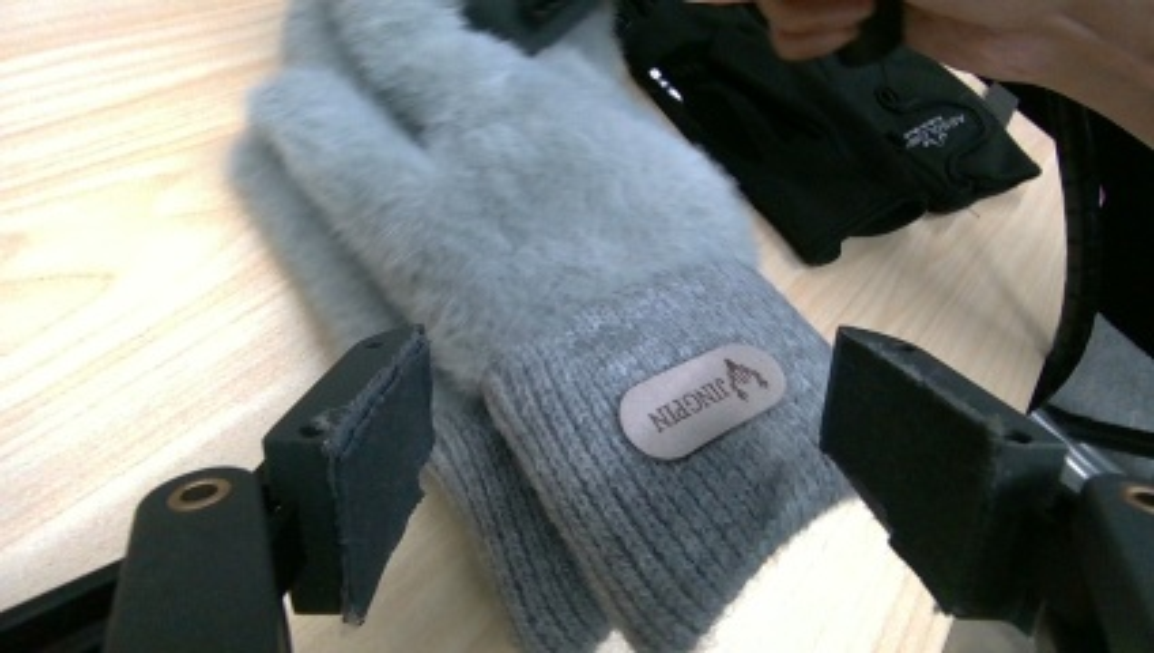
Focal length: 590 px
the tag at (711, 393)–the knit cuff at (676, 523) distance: 2.9 centimeters
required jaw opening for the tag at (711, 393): 1.7 centimeters
